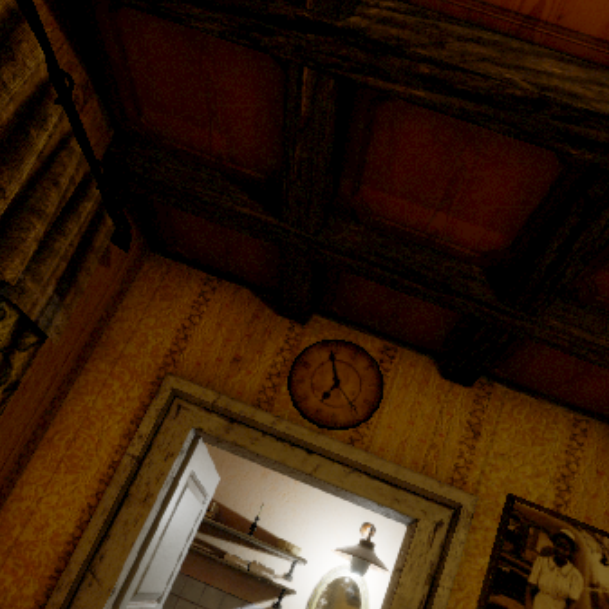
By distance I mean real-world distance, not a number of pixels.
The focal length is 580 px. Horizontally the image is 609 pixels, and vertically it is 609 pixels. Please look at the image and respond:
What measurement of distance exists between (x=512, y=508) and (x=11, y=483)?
7.24 feet

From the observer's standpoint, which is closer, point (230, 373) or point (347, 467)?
point (347, 467)

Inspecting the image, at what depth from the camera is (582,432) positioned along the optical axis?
270 centimetres

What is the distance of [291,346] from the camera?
111 inches

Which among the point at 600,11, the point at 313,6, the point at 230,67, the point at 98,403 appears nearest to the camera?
the point at 600,11

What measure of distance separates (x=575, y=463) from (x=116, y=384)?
217cm

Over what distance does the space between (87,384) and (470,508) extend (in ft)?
6.04

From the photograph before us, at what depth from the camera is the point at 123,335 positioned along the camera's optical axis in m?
2.80

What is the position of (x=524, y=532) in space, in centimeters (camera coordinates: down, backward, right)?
(102, -246, 97)

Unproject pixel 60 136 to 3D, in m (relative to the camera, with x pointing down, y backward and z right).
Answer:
(-0.46, -1.69, -0.69)

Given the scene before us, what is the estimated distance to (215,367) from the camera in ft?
9.01

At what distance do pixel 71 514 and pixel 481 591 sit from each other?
1.80 metres

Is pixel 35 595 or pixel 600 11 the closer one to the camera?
pixel 600 11

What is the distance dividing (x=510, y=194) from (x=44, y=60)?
1.34 m

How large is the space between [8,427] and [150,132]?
4.20ft

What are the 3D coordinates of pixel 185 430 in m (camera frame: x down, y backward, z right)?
(0.59, -2.58, -0.55)

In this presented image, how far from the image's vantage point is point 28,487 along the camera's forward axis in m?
2.43

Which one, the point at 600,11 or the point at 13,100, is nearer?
the point at 600,11

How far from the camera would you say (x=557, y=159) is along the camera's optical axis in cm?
168

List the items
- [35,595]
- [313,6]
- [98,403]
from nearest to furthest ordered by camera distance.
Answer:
[313,6]
[35,595]
[98,403]

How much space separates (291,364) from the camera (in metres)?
2.78

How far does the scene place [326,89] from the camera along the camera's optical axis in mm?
1639

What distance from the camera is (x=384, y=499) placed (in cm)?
248
